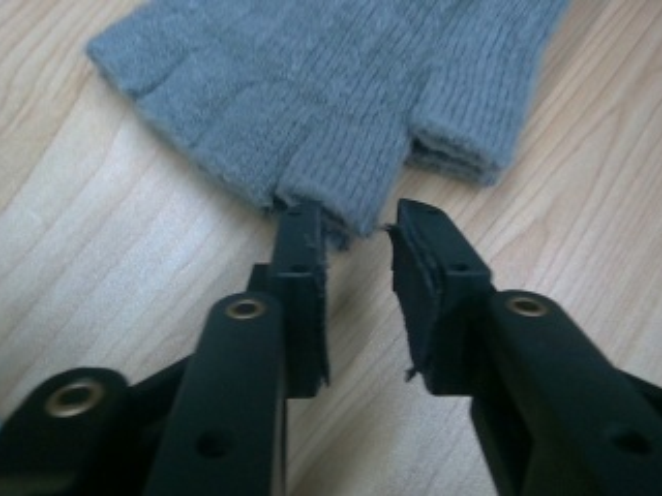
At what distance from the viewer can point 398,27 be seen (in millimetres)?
137

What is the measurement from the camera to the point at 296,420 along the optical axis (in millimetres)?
111

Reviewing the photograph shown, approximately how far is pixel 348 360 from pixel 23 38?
140 mm

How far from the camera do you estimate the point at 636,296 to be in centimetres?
12.9

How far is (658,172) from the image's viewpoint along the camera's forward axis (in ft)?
0.47

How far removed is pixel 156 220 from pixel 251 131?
36mm

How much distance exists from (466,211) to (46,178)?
120 millimetres

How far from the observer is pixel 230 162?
0.12m

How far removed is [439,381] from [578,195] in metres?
0.09

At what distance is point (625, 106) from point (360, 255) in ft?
0.34

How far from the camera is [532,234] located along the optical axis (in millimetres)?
132

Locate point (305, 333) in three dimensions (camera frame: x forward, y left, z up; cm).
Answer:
(8.0, 0.5, -1.5)

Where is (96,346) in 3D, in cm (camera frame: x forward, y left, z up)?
(11.3, 5.9, -2.5)

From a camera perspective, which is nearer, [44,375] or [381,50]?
[44,375]

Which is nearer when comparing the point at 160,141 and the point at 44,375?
the point at 44,375

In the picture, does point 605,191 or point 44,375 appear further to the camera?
point 605,191

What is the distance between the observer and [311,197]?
115 mm

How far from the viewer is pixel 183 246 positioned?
0.401ft

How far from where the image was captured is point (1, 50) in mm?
137

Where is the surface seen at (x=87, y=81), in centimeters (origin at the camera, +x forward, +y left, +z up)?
(13.6, 7.4, 5.1)

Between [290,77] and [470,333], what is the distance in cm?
9.1
